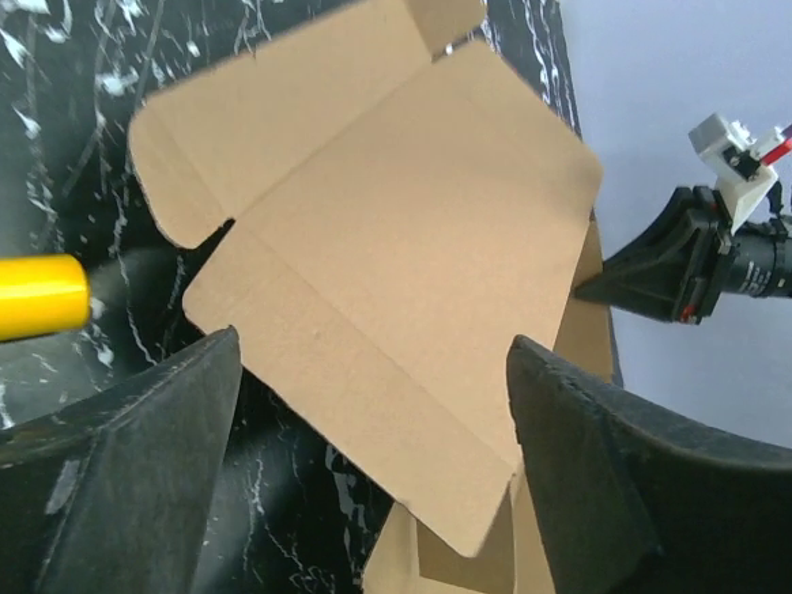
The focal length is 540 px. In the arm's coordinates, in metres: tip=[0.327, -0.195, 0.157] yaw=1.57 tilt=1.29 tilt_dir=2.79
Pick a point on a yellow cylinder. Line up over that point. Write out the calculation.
Yellow cylinder: at (30, 295)
Spot straight below the gripper: (129, 371)
Gap right in the image ≈ -0.052 m
Gap up in the image ≈ 0.023 m
Image right, in the arm's axes = (cos(yaw), sin(yaw)) = (cos(1.57), sin(1.57)) = (0.001, 1.000)
Image up, in the arm's axes = (-sin(yaw), cos(yaw)) = (-1.000, 0.001)
Move = gap right * image right + gap up * image up = -0.052 * (0.001, 1.000) + 0.023 * (-1.000, 0.001) = (-0.023, -0.052) m
Target = tip + move = (0.327, -0.195) + (-0.023, -0.052) = (0.304, -0.247) m
Length of the move = sqrt((-0.023)^2 + (-0.052)^2) = 0.057 m
Lined up already (within 0.02 m)? 0.057 >= 0.02, so no
